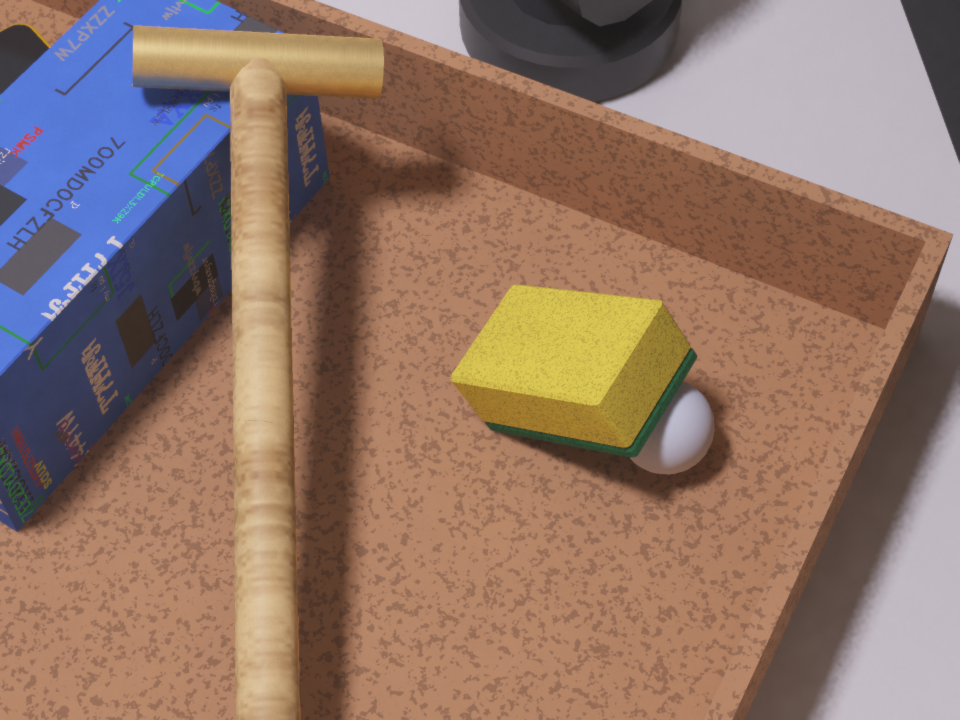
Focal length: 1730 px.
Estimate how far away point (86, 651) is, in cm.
73.8
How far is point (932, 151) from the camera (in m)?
0.884
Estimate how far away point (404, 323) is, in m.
0.828
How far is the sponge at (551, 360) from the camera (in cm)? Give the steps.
True size ≈ 9.7 cm
Endpoints: (471, 345), (680, 385)
Apparent size = √((680 − 471)² + (385 − 345)²) = 213 px
Depth = focal length × true size ÷ apparent size = 1730 × 9.7 ÷ 213 = 78.8 cm
